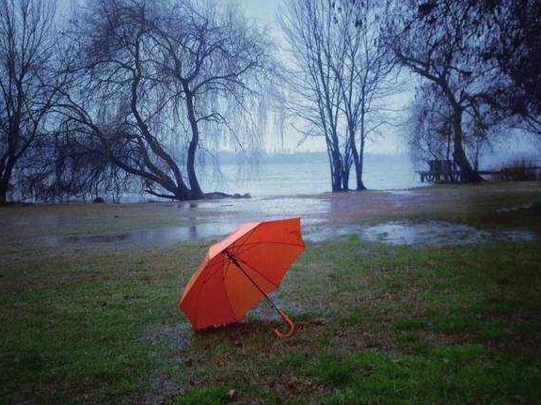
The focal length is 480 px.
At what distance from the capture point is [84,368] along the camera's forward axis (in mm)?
3717

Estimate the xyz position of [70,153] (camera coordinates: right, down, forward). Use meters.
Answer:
(-8.54, -2.08, 20.36)

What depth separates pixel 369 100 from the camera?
2784 cm

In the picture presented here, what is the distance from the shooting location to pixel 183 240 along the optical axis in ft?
33.6

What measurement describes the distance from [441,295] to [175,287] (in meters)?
3.18

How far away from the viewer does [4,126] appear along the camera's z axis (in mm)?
20811

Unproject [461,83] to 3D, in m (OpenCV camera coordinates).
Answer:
(4.60, -2.88, 11.56)

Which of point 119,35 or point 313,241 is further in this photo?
point 119,35

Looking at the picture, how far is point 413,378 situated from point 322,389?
2.02ft

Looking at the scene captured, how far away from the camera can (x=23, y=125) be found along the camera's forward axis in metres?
20.7

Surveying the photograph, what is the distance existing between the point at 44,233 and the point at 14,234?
684mm

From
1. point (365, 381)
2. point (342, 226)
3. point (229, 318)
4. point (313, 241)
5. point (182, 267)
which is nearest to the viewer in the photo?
point (365, 381)

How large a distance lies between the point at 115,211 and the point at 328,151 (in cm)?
1454

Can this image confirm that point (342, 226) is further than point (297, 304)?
Yes

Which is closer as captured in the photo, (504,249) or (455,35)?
(504,249)

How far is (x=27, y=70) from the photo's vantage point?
20959 millimetres

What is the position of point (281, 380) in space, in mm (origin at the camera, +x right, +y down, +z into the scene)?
(79, 1248, 3362)

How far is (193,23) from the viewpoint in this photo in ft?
69.4

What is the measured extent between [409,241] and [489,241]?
1327 mm

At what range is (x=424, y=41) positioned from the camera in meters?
9.99

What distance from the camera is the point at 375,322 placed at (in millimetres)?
4401

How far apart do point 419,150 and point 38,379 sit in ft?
106

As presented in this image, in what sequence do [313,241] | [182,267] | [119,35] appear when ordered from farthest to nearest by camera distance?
[119,35] → [313,241] → [182,267]
